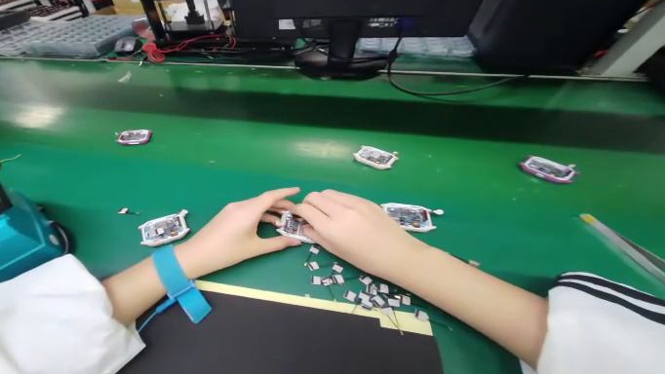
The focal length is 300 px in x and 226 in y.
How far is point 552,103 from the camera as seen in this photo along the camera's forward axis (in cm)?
67.8

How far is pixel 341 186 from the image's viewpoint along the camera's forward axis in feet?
1.30

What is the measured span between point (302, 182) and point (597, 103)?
635 mm

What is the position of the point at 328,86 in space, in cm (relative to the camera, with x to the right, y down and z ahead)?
(-0.6, -29.0, 64.2)

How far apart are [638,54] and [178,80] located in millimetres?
958

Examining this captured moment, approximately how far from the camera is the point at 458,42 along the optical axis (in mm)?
692

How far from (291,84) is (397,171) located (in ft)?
1.29

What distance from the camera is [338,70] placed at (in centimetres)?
62.9

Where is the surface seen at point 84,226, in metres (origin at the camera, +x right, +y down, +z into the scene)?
(-0.279, 0.065, 0.305)

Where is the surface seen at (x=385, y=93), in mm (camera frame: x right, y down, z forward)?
(109, -257, 639)

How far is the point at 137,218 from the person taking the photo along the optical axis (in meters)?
0.32

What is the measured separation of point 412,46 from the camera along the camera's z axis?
66.3cm

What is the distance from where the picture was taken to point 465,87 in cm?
61.8

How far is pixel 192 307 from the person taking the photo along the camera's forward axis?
264mm

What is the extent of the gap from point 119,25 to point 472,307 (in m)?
1.08

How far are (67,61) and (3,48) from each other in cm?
22.0

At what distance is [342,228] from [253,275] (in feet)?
0.36

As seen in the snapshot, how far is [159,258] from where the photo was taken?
0.26 meters
